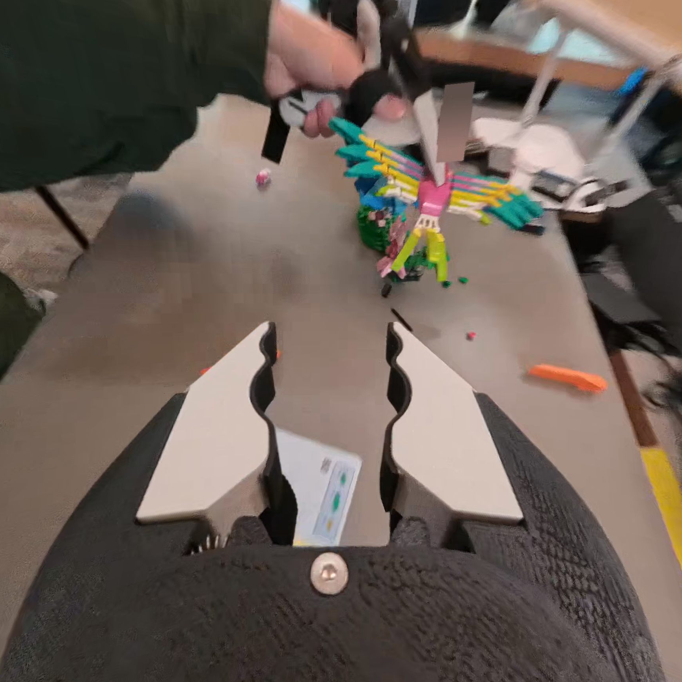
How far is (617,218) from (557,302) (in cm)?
23.1

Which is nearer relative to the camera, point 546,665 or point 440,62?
point 546,665

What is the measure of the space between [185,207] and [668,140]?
2.159 meters

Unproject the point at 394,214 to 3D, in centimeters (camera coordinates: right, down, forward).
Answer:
(5.5, -12.9, 33.6)

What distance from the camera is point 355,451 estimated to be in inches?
10.67

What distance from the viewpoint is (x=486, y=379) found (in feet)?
1.056

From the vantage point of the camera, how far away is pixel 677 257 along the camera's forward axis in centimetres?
41.1

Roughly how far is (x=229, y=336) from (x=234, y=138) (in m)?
0.343

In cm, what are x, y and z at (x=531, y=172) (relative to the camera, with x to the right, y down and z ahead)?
(29.2, -25.6, 51.0)

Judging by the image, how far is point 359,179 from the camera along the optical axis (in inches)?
12.50

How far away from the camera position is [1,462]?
9.25 inches

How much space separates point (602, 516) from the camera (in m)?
0.267

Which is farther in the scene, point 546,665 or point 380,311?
point 380,311

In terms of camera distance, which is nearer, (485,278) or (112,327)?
(112,327)

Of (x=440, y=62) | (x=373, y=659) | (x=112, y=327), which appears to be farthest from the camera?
(x=440, y=62)

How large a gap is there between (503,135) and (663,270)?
32.2 cm

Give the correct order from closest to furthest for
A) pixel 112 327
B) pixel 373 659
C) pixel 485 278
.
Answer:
pixel 373 659, pixel 112 327, pixel 485 278

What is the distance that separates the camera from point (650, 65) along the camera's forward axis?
35.7cm

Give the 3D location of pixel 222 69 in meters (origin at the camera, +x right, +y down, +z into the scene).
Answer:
(-0.098, -0.219, 0.265)

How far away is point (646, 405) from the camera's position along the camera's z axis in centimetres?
32.6

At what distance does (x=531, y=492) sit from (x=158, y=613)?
70 mm

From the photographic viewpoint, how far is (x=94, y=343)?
29.4cm

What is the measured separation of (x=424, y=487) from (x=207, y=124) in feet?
1.972
